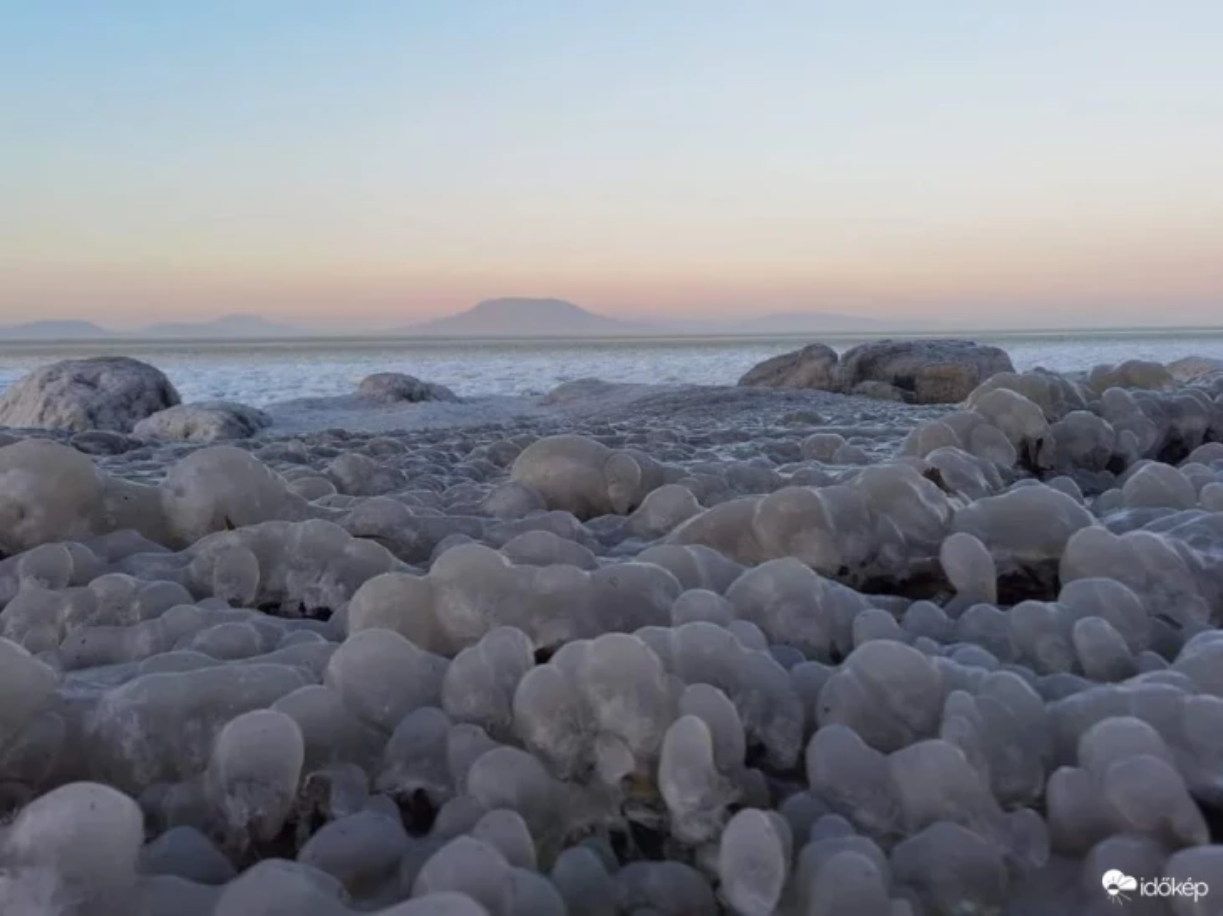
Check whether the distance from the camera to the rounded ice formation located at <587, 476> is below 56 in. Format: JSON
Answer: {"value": false}
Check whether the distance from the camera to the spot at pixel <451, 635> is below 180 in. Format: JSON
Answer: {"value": true}
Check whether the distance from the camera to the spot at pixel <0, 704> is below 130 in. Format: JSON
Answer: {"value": true}
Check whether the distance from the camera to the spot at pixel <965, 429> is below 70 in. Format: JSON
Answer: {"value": false}
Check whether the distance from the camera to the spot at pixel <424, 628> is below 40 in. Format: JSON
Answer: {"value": false}
